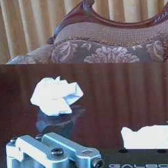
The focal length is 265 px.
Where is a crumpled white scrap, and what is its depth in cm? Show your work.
Position in the image: (56, 96)
Edge pixels: (37, 84), (71, 105)
Span in the image = √((71 − 37)² + (105 − 84)²) = 40 px
Real span ≈ 5.5 cm
Distance from the camera = focal length × real span ÷ span in the image = 265 × 5.5 ÷ 40 = 36.4 cm
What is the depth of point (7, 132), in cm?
32.6
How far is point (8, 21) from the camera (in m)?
2.45
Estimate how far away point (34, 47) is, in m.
2.49
